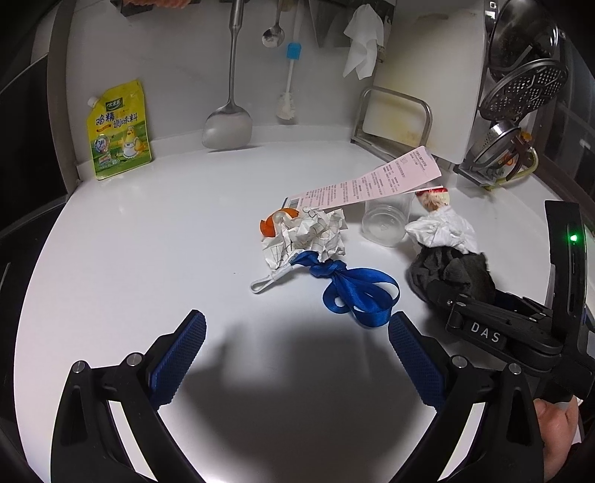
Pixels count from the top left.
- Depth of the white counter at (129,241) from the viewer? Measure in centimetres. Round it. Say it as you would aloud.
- Twenty centimetres.
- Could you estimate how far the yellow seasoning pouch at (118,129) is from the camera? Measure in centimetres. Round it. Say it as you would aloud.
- Twenty-eight centimetres.
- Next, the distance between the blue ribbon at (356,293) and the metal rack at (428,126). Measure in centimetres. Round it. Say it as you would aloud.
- Thirty-eight centimetres.
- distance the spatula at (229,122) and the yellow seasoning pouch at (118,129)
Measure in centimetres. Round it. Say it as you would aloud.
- Twenty-two centimetres.
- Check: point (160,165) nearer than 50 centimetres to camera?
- Yes.
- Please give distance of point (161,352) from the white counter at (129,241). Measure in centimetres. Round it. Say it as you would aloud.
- Nineteen centimetres.
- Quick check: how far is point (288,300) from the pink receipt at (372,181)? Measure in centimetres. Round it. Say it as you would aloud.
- Sixteen centimetres.
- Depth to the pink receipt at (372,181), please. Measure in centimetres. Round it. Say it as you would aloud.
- Twenty-four centimetres.
